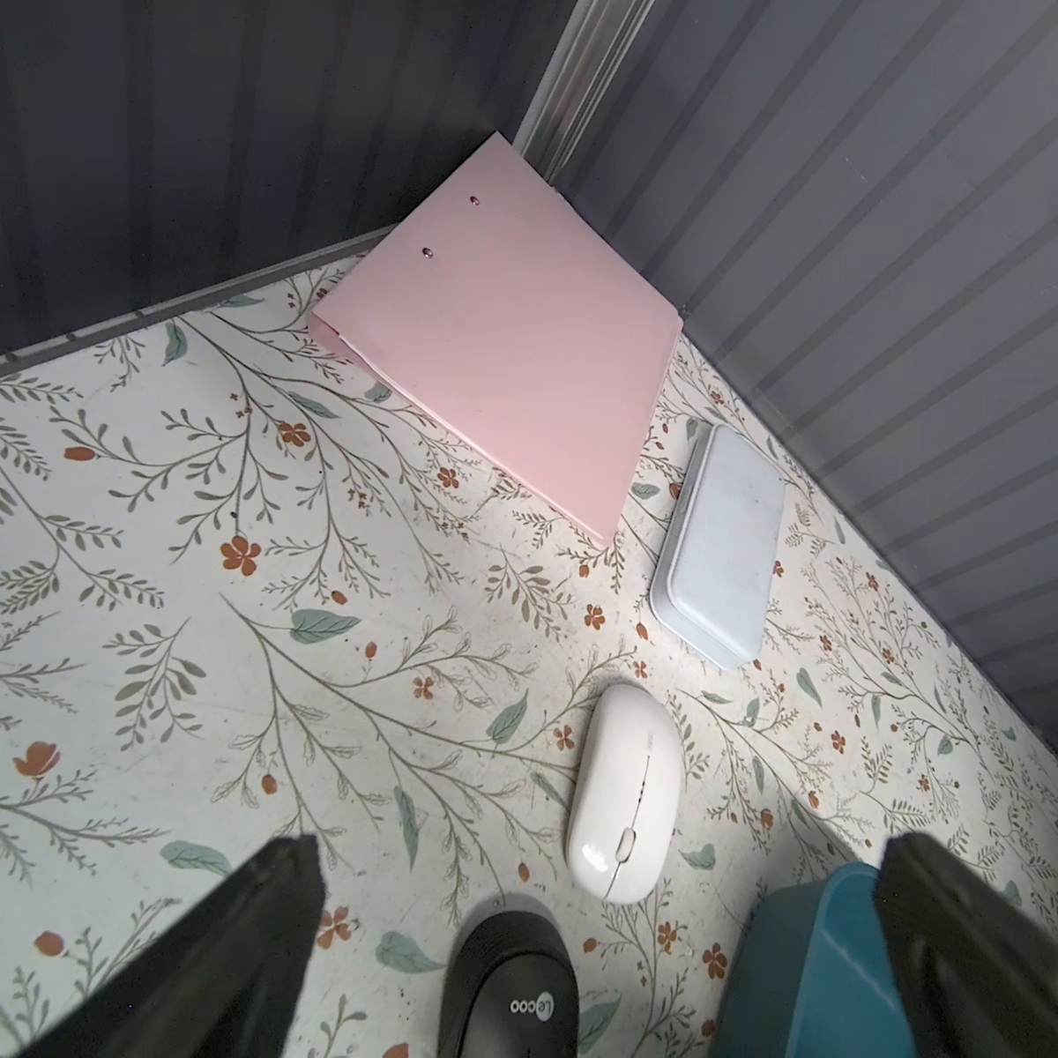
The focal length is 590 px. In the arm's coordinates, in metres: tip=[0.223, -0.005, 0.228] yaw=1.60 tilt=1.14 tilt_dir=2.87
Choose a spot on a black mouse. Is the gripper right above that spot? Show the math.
Black mouse: at (513, 997)
Going straight down, the gripper lands at: (312, 918)
Gap right in the picture ≈ 0.081 m
Gap up in the picture ≈ -0.026 m
Picture right, in the arm's axes = (cos(yaw), sin(yaw)) = (cos(1.60), sin(1.60)) = (-0.029, 1.000)
Picture up, in the arm's axes = (-sin(yaw), cos(yaw)) = (-1.000, -0.029)
Move = gap right × picture right + gap up × picture up = 0.081 × (-0.029, 1.000) + (-0.026) × (-1.000, -0.029) = (0.024, 0.082) m
New position = tip + move = (0.223, -0.005) + (0.024, 0.082) = (0.247, 0.077) m
Distance to move = √(0.024² + 0.082²) = 0.085 m
Lined up (within 0.02 m)? 0.085 ≥ 0.02, so no
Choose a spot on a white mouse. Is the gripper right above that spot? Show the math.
White mouse: at (630, 755)
Going straight down, the gripper lands at: (312, 918)
Gap right in the picture ≈ 0.144 m
Gap up in the picture ≈ 0.074 m
Picture right, in the arm's axes = (cos(yaw), sin(yaw)) = (cos(1.60), sin(1.60)) = (-0.029, 1.000)
Picture up, in the arm's axes = (-sin(yaw), cos(yaw)) = (-1.000, -0.029)
Move = gap right × picture right + gap up × picture up = 0.144 × (-0.029, 1.000) + 0.074 × (-1.000, -0.029) = (-0.078, 0.142) m
New position = tip + move = (0.223, -0.005) + (-0.078, 0.142) = (0.145, 0.137) m
Distance to move = √((-0.078)² + 0.142²) = 0.162 m
Lined up (within 0.02 m)? 0.162 ≥ 0.02, so no
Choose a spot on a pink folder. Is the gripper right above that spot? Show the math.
Pink folder: at (495, 314)
Going straight down, the gripper lands at: (312, 918)
Gap right in the picture ≈ 0.039 m
Gap up in the picture ≈ 0.366 m
Picture right, in the arm's axes = (cos(yaw), sin(yaw)) = (cos(1.60), sin(1.60)) = (-0.029, 1.000)
Picture up, in the arm's axes = (-sin(yaw), cos(yaw)) = (-1.000, -0.029)
Move = gap right × picture right + gap up × picture up = 0.039 × (-0.029, 1.000) + 0.366 × (-1.000, -0.029) = (-0.367, 0.028) m
New position = tip + move = (0.223, -0.005) + (-0.367, 0.028) = (-0.144, 0.023) m
Distance to move = √((-0.367)² + 0.028²) = 0.368 m
Lined up (within 0.02 m)? 0.368 ≥ 0.02, so no
